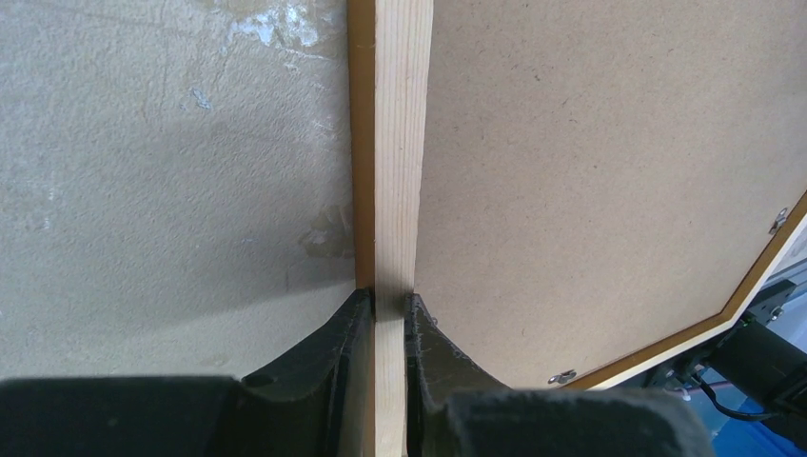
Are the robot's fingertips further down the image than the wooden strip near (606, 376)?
No.
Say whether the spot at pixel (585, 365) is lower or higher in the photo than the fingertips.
Lower.
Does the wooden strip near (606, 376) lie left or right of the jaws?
Right.
